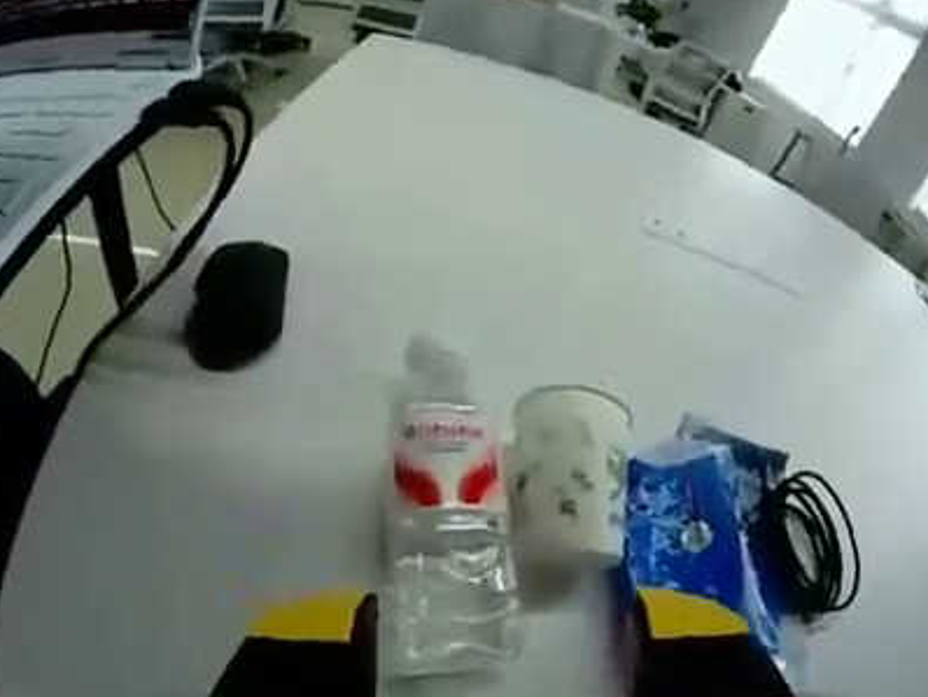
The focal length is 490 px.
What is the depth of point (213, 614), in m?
0.18
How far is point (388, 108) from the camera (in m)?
0.56
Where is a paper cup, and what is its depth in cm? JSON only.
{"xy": [572, 430], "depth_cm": 23.0}
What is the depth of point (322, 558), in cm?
21.3
